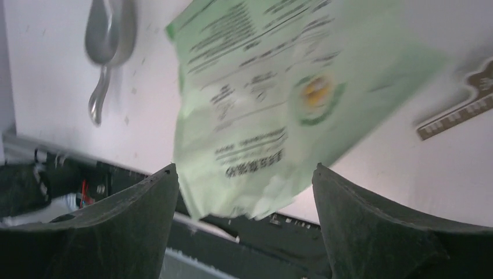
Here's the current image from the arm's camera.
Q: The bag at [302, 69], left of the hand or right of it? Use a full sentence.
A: Relative to my fingers, the bag at [302, 69] is on my right.
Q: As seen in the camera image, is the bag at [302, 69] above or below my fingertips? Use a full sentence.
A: The bag at [302, 69] appears above the fingertips in the camera image.
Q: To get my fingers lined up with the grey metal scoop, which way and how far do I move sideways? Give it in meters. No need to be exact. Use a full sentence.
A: Measured left/right from the fingertips, the grey metal scoop sits 0.21 meters left.
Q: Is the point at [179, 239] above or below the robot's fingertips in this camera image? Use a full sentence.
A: The point at [179, 239] appears below the robot's fingertips in the camera image.
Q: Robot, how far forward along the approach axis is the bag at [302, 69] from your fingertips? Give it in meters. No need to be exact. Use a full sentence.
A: In the gripper's forward direction, the gap from the tips to the bag at [302, 69] measures 0.13 meters.
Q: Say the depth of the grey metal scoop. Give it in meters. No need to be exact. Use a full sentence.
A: Along the camera's viewing axis, the grey metal scoop is 0.39 meters out.
